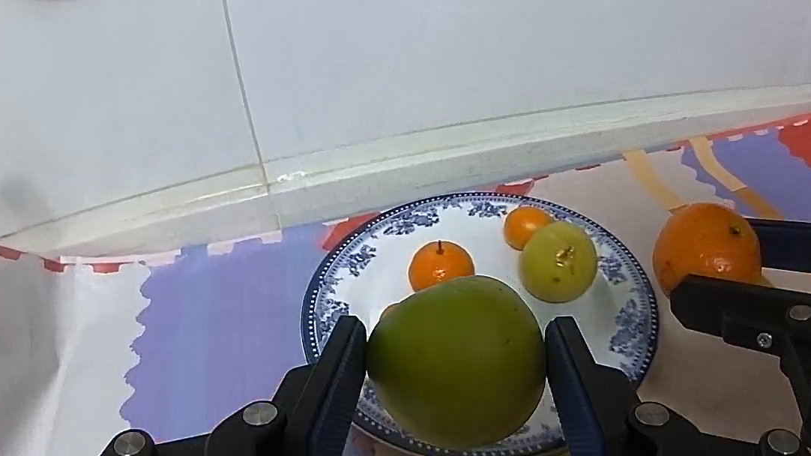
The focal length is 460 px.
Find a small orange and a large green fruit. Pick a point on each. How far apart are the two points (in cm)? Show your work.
Small orange: pixel (704, 239), depth ≈ 13.4 cm
Large green fruit: pixel (453, 361), depth ≈ 9.9 cm
Difference in the image plane ≈ 8.5 cm
Depth difference = 13.4 - 9.9 = 3.5 cm
Distance = sqrt(difference in the image plane^2 + depth difference^2) = sqrt(8.5^2 + 3.5^2) = 9.2 cm
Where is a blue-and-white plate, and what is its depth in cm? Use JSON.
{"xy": [362, 277], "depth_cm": 30.5}
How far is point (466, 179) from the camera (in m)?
0.379
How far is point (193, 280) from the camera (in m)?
0.307
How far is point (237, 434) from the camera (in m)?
0.069
